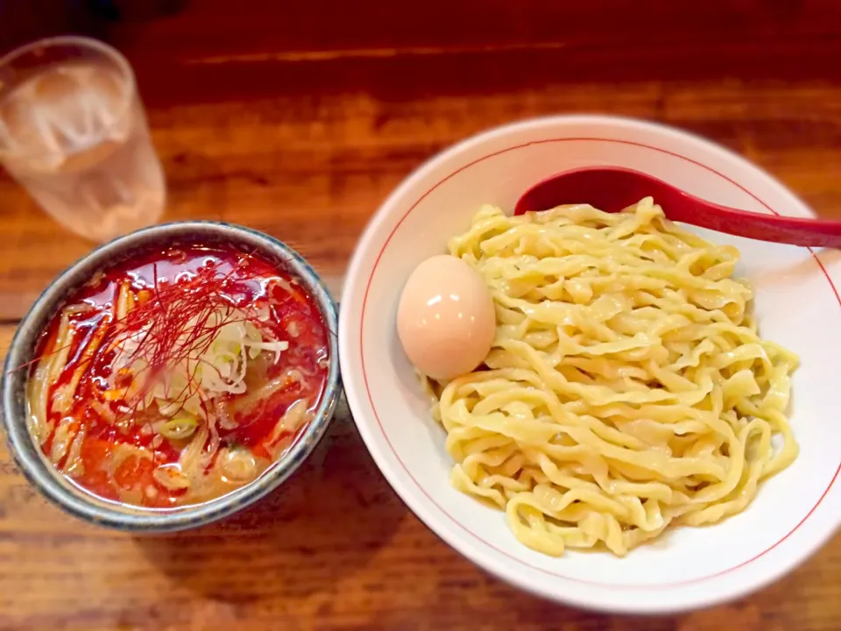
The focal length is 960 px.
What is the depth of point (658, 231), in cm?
47.9
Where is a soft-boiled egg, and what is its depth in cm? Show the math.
Location: (446, 317)
Endpoints: (443, 255), (448, 379)
Size in the image = √((448 - 443)² + (379 - 255)²) = 124 px
Real size ≈ 5.5 cm
Depth = focal length × real size / size in the image = 960 × 5.5 / 124 = 42.6 cm
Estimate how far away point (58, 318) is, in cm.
45.4
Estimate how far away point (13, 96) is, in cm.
54.0
